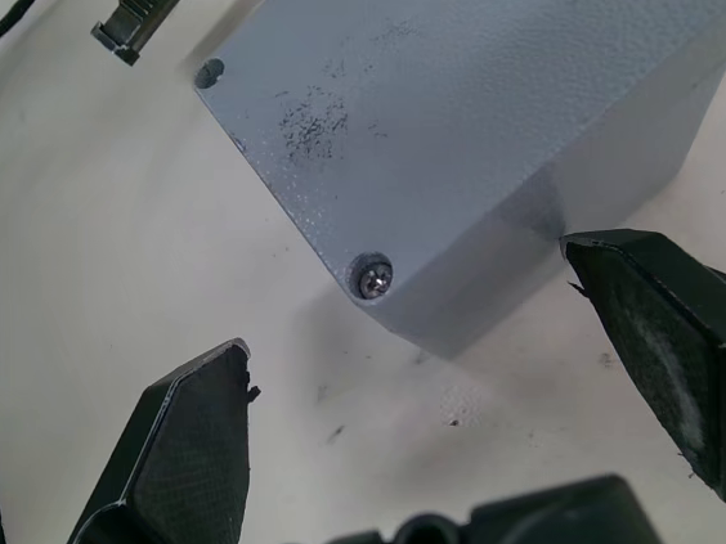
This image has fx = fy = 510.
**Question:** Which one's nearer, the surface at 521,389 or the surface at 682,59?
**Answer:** The surface at 682,59.

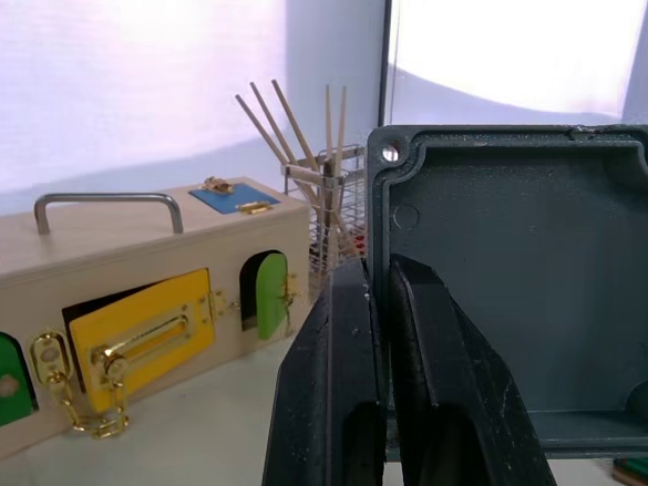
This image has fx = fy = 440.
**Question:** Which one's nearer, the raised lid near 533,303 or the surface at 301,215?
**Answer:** The raised lid near 533,303.

